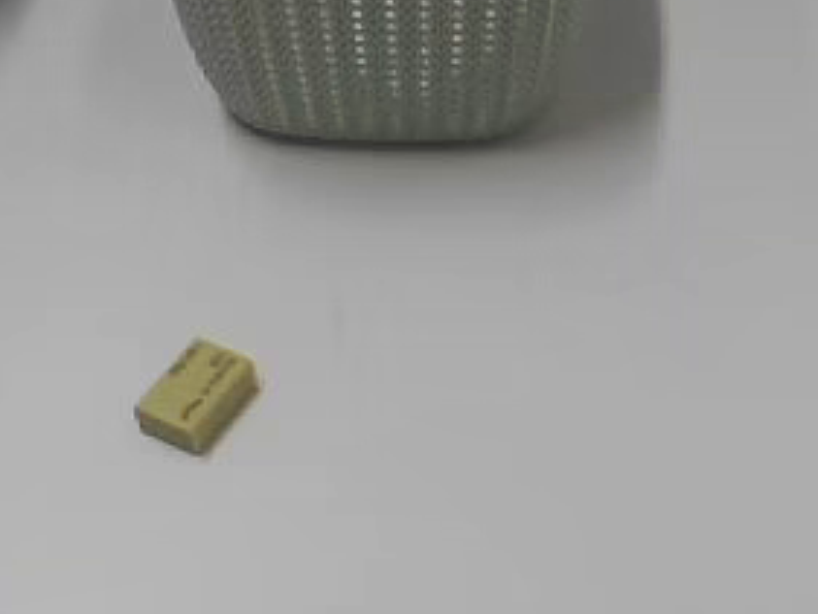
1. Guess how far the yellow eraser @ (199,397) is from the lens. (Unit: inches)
16in
